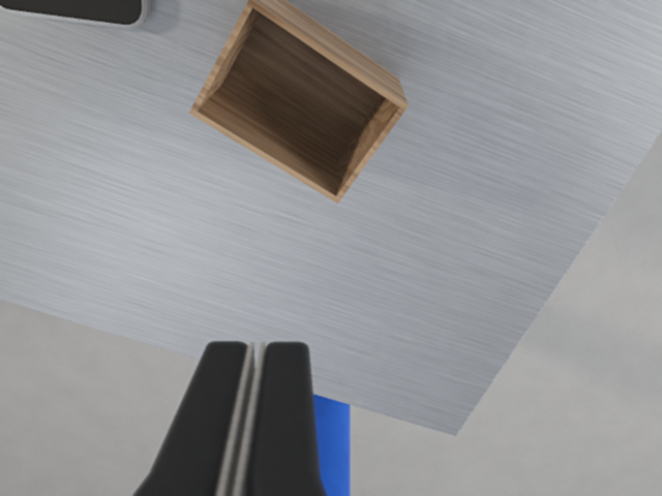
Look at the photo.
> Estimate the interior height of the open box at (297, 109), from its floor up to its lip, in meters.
0.05 m
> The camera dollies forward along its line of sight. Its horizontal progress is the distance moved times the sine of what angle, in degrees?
28 deg
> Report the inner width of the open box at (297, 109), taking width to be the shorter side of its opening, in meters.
0.05 m
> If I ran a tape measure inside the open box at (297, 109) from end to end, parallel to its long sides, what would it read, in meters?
0.07 m
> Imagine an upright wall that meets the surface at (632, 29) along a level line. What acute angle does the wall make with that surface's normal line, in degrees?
0 deg
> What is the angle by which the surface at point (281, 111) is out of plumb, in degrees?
90 deg
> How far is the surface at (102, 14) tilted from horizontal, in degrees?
0 deg
